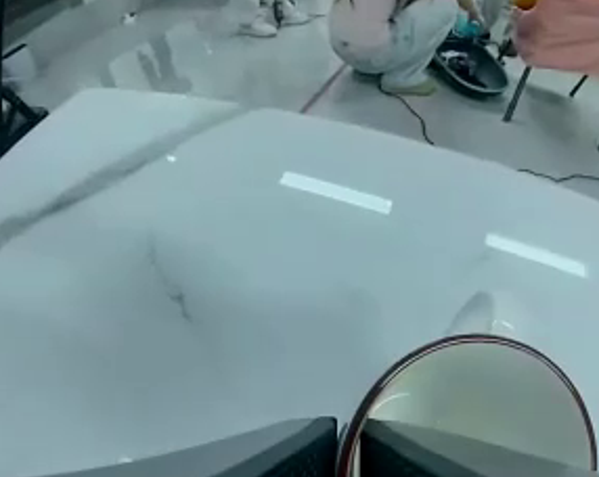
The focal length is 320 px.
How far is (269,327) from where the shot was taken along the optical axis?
238 millimetres

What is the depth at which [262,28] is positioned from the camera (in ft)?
5.820

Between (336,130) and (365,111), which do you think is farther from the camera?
(365,111)

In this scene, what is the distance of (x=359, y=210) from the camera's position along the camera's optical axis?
0.302 metres

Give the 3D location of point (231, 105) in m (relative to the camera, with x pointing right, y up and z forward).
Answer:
(-0.097, 0.185, 0.432)

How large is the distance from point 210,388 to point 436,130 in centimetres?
117.2

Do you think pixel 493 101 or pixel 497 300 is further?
pixel 493 101

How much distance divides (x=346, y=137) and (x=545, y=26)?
1.166 metres

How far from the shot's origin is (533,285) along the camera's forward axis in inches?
9.28

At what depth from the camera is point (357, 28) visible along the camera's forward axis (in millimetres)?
1061

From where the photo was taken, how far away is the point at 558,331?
0.681 feet

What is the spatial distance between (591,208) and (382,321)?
0.300 metres

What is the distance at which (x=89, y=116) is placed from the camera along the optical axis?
1.523 ft

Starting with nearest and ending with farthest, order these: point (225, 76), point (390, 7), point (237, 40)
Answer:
point (390, 7), point (225, 76), point (237, 40)

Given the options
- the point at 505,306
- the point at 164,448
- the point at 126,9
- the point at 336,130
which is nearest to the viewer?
the point at 164,448

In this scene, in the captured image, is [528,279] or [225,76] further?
[225,76]

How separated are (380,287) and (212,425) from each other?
0.164m

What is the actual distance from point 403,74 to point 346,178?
3.722ft

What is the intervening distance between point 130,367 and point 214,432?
3.37 inches

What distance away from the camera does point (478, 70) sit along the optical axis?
1.271m

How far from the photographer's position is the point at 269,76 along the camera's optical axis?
1.437 metres

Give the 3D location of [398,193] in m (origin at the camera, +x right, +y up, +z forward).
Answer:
(0.100, 0.047, 0.311)

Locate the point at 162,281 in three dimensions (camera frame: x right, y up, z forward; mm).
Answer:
(-121, -36, 271)
